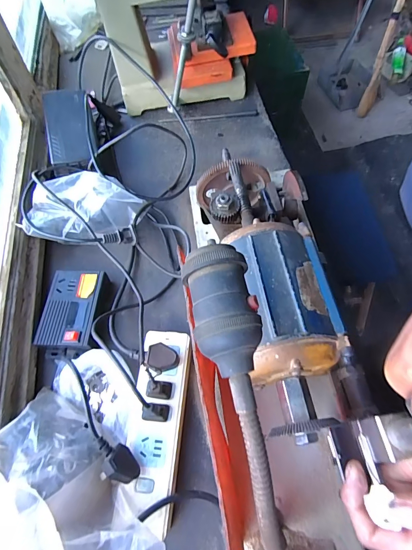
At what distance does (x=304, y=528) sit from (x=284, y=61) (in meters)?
1.497

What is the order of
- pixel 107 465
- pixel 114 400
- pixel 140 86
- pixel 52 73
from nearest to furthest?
pixel 107 465, pixel 114 400, pixel 140 86, pixel 52 73

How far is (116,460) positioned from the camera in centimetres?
30.3

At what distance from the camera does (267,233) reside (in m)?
0.279

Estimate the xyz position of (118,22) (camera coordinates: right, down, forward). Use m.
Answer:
(-0.129, -0.372, 0.486)

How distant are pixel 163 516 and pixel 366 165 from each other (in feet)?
5.237

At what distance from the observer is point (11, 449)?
0.998ft

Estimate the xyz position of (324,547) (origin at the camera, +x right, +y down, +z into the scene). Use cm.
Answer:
(9.7, 22.3, 26.8)

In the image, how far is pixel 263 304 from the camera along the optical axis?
0.251 m

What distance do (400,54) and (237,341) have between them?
1.976 m

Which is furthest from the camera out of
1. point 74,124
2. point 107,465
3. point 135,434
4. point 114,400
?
point 74,124

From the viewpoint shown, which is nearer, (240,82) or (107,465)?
(107,465)

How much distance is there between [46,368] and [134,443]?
145mm

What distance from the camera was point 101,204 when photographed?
442mm

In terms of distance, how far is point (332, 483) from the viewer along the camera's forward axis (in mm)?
292

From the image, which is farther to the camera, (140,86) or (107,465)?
(140,86)

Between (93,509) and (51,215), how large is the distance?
33.8 cm

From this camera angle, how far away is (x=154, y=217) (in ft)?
1.605

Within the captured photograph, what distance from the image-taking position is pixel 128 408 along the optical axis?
0.355m

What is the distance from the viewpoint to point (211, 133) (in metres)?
0.575

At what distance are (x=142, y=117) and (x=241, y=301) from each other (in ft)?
1.777

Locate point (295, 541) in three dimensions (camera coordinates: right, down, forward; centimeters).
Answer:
(7.5, 22.3, 27.4)

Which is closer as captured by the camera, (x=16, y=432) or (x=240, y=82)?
(x=16, y=432)
